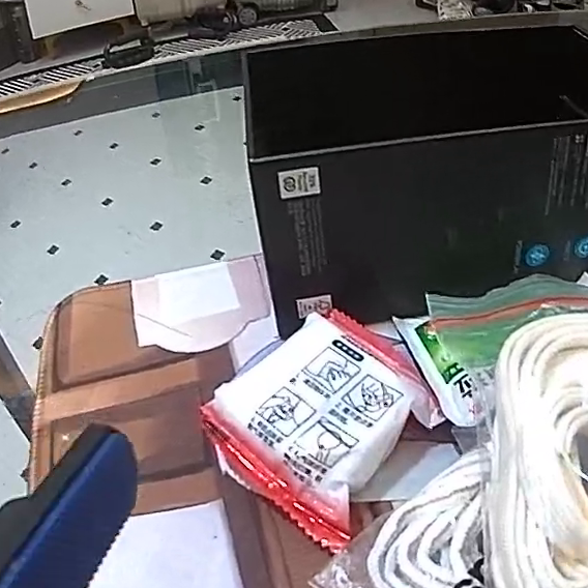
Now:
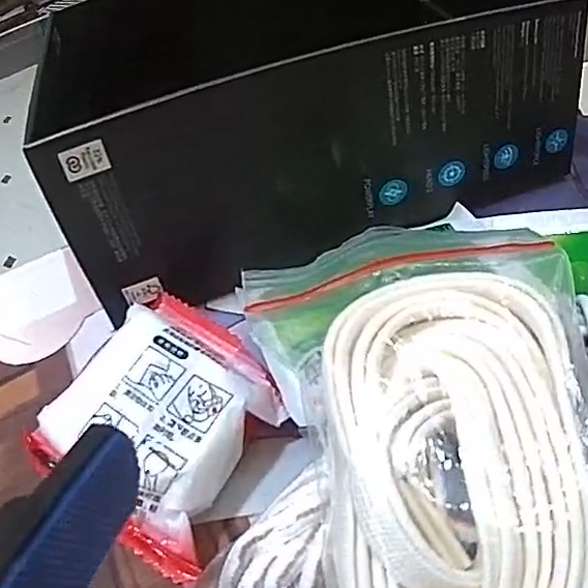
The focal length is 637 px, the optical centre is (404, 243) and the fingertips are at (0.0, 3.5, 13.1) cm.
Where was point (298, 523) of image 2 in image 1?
[454, 497]
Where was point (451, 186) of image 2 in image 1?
[584, 258]
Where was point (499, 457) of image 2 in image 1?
out of view
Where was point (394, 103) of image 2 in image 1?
[553, 179]
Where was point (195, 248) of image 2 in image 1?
[354, 280]
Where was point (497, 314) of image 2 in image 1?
out of view
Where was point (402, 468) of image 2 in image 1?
[560, 449]
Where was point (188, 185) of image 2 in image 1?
[378, 220]
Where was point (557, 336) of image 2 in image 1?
out of view
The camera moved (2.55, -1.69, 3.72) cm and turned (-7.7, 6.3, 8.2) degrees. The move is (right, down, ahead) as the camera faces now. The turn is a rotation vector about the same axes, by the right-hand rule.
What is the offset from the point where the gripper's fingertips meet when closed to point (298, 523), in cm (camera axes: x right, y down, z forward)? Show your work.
In image 1: (454, 497)
Lens distortion: noticeable, but triangulation still works here
With the camera's turn undone = (454, 497) rotated by (7.7, -6.3, -8.2) degrees = (411, 397)
Disparity in y = 397 − 523 = -126 px
Pixels from centre = 397 − 243 = 154 px
Depth = (focal length × move down − pixels from centre × move ahead) / disparity = (637 × (-1.69) − 154 × 3.72) / (-126) = (-1076.53 − 572.88) / (-126) = -1649.41 / (-126) = 13.1 cm
Right of the camera ≈ -2.4 cm
Down from the camera ≈ 6.2 cm
Offset = (right, down, depth) − fingertips = (-2.4, 6.2, 13.1) − (0.0, 3.5, 13.1) = (-2.4, 2.7, 0.0) cm
Between the fingers? no
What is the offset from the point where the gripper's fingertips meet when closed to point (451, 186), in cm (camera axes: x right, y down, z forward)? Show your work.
In image 1: (584, 258)
Lens distortion: small
With the camera's turn undone = (584, 258) rotated by (7.7, -6.3, -8.2) degrees = (506, 152)
Disparity in x = 506 − 451 = 55 px
Pixels from centre = 506 − 404 = 102 px
Depth = (focal length × move right − pixels from centre × move ahead) / disparity = (637 × 2.55 − 102 × 3.72) / 55 = (1624.35 − 379.44) / 55 = 1244.91 / 55 = 22.6 cm
Right of the camera = (x − centre x) × depth / focal length = (451 − 404) × 22.6 / 637 = 1.7 cm
Down from the camera = (y − centre y) × depth / focal length = (186 − 243) × 22.6 / 637 = -2.0 cm
Offset = (right, down, depth) − fingertips = (1.7, -2.0, 22.6) − (0.0, 3.5, 13.1) = (1.7, -5.5, 9.5) cm
Between the fingers? no
